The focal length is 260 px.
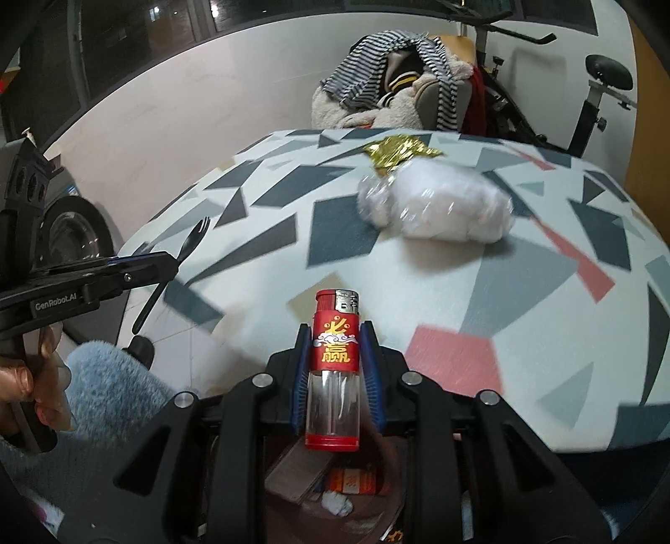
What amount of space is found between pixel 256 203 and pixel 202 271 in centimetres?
14.1

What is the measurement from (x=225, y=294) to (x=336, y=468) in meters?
0.40

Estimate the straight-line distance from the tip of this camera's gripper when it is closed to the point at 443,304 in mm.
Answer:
93

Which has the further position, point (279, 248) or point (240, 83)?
point (240, 83)

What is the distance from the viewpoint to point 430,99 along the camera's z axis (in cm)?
58.8

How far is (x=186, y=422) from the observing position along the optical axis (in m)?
0.06

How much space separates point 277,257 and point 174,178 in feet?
3.67

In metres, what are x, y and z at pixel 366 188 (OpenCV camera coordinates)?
(0.030, -0.077, 0.239)

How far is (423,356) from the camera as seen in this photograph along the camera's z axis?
153mm

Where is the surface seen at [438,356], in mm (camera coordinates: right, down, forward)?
(66, 57, 150)

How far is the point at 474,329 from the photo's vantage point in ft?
0.52

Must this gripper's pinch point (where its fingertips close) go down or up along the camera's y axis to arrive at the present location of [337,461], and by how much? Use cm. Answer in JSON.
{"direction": "down", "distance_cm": 33.4}

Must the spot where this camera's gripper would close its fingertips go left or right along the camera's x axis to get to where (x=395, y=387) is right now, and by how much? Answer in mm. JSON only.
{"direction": "right", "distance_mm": 19}

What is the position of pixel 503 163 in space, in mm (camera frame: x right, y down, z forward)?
(282, -176, 340)

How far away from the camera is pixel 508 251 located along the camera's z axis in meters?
0.20

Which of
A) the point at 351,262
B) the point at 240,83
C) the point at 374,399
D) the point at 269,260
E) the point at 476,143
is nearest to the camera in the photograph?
the point at 374,399

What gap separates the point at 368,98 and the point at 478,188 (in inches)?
32.36

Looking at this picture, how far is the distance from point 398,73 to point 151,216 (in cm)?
127.9

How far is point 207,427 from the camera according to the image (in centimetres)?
6.5

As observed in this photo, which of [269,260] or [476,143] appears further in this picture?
[476,143]

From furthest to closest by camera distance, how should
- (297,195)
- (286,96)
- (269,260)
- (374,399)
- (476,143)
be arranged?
(286,96)
(476,143)
(297,195)
(269,260)
(374,399)

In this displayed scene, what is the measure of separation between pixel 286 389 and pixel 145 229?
49.9 centimetres

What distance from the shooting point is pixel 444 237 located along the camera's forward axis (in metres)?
0.20

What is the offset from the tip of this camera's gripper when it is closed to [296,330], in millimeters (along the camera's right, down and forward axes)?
(-31, 10, 58)

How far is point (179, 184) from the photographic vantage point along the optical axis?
104.0 cm

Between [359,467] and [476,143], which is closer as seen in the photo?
[359,467]

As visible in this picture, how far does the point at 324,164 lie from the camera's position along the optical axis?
16.75 inches
